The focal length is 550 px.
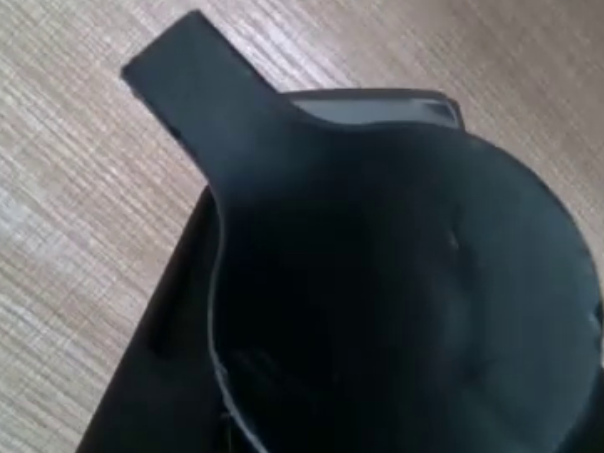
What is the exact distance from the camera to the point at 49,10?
165 millimetres

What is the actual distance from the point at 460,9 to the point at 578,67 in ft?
0.180

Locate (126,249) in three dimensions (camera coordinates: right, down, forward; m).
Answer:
(-0.058, 0.008, 0.178)

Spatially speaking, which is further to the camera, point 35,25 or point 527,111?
point 527,111

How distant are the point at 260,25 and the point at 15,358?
0.445 ft

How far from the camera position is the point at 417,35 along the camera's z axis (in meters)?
0.198

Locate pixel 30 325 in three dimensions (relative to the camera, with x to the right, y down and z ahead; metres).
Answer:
(-0.087, 0.032, 0.172)

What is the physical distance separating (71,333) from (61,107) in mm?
73

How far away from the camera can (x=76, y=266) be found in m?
0.174

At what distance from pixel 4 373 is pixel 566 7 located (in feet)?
0.792

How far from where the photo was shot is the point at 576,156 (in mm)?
219

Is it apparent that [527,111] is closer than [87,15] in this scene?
No

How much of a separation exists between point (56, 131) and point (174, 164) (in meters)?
0.038

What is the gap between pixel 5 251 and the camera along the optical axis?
168 mm

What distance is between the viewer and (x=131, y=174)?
0.176 meters

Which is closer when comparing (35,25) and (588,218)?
(35,25)

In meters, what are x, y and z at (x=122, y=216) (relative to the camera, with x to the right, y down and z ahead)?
(-0.059, -0.003, 0.177)

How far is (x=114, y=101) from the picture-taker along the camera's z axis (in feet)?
0.566

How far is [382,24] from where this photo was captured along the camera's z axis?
0.194 metres

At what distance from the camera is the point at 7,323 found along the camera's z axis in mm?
170

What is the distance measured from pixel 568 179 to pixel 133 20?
0.173 meters
